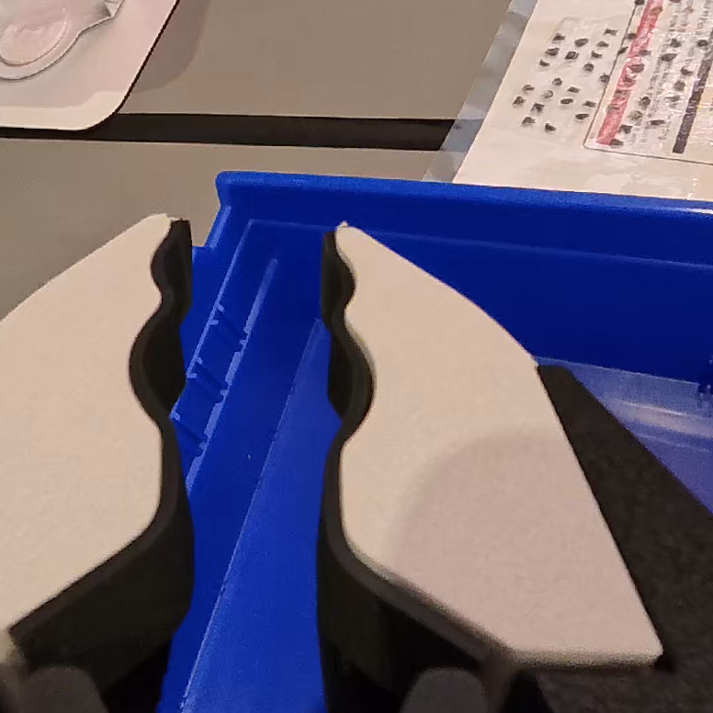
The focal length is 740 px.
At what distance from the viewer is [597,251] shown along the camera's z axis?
25.8 cm

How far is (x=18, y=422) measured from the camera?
8.0 centimetres

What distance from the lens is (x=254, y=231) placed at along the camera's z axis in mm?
302

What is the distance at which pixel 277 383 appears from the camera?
0.34 m

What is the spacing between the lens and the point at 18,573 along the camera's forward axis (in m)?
0.07

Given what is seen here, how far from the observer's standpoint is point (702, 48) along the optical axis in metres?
0.38
